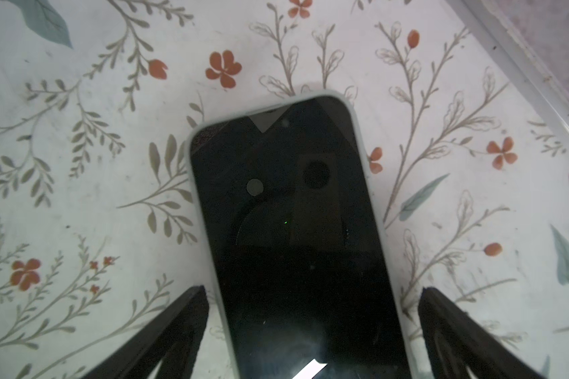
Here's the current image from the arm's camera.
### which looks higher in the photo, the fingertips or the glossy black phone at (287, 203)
the glossy black phone at (287, 203)

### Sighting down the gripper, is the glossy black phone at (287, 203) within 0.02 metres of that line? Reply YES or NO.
NO

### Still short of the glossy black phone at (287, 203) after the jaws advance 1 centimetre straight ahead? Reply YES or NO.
YES

